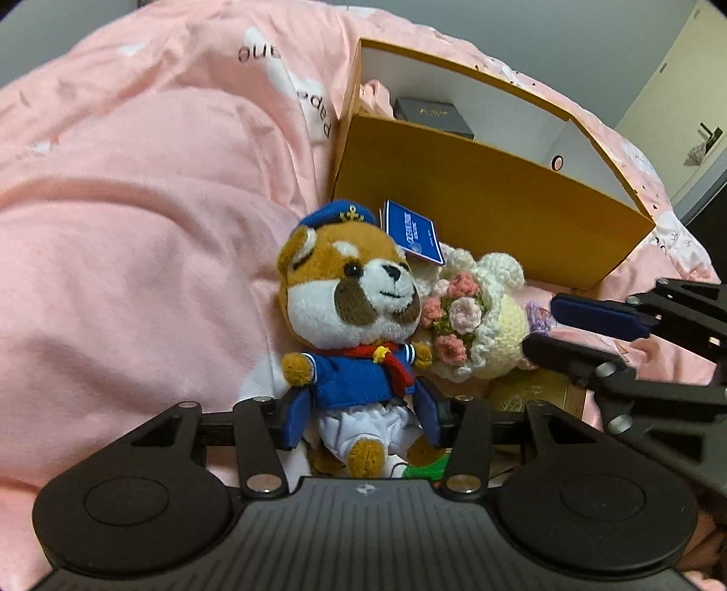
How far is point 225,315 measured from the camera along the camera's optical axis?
0.13 metres

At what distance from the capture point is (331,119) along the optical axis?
1.082 feet

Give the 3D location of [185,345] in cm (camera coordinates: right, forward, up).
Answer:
(-6.3, 10.7, -1.5)

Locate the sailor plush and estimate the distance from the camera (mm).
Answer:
(352, 337), 135 mm

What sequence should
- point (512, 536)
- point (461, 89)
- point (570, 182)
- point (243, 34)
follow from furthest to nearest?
point (461, 89) → point (243, 34) → point (570, 182) → point (512, 536)

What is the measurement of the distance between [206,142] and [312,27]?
1.022 ft

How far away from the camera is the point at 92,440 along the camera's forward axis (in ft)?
0.23

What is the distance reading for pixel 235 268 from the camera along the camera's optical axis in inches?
5.26

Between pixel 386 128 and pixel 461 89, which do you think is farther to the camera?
pixel 461 89

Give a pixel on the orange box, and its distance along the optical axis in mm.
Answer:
[491,200], 224 mm

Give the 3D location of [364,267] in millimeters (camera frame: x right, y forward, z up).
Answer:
(0, 140, 15)

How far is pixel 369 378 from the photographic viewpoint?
13.2 centimetres

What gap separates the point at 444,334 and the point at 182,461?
133mm

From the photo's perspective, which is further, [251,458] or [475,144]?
[475,144]

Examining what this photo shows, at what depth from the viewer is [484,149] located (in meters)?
0.19

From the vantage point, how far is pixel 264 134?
220 millimetres

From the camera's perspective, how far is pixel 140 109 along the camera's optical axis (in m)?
0.16

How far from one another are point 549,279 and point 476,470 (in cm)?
28.6

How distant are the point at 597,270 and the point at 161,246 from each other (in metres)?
0.36
